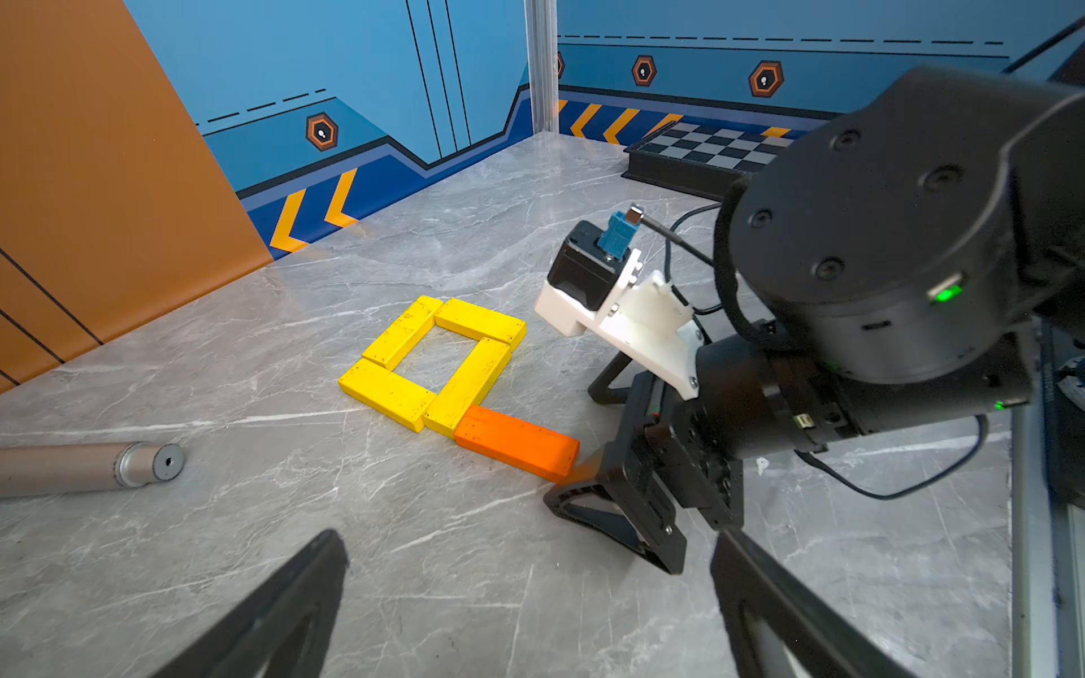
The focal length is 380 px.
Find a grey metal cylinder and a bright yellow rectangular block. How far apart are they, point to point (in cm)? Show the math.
Grey metal cylinder: at (133, 472), depth ≈ 27.2 cm
Bright yellow rectangular block: at (476, 375), depth ≈ 32.3 cm
Difference in the image plane ≈ 24.6 cm
Depth difference = 32.3 - 27.2 = 5.1 cm
Distance = √(difference in the image plane² + depth difference²) = √(24.6² + 5.1²) = 25.1 cm
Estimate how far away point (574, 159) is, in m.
0.681
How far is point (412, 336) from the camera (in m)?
0.367
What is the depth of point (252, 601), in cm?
7.0
